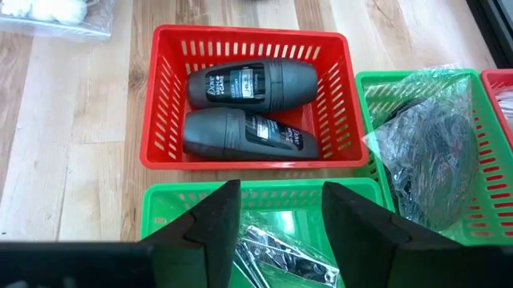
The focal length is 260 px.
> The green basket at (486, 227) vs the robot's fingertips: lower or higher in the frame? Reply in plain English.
In the frame, the green basket at (486, 227) appears lower than the robot's fingertips.
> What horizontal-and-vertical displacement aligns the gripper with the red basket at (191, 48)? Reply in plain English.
Move the gripper 0.065 metres left and 0.055 metres up.
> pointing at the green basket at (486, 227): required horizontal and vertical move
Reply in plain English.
0.176 metres right and 0.081 metres down should do it.
